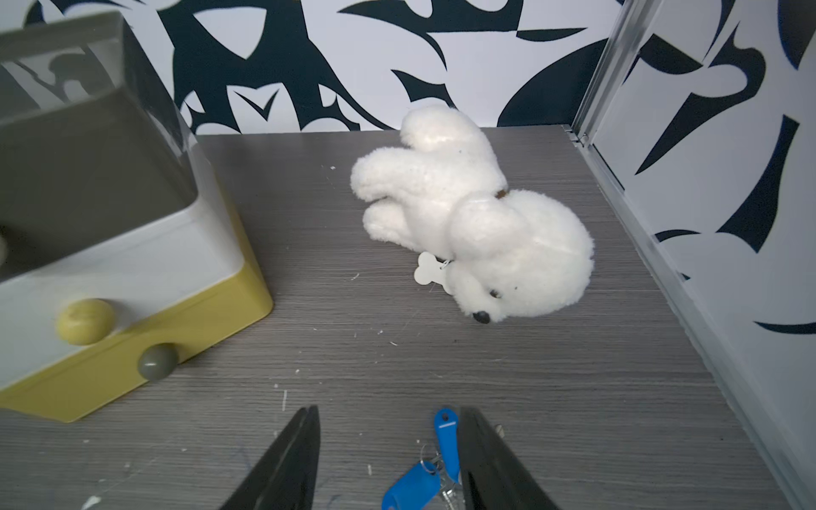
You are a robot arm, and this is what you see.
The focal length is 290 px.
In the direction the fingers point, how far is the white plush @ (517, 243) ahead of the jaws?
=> 13.2 centimeters.
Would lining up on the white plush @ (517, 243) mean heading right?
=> Yes.
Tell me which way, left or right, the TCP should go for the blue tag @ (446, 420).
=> Right.
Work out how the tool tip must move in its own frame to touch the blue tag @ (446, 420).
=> Right by 4.2 centimeters, down by 12.9 centimeters and forward by 9.2 centimeters.
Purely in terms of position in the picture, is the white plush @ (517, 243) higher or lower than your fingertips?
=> Higher.
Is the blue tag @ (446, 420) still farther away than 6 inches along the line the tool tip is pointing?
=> No.
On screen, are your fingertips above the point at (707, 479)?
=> Yes.
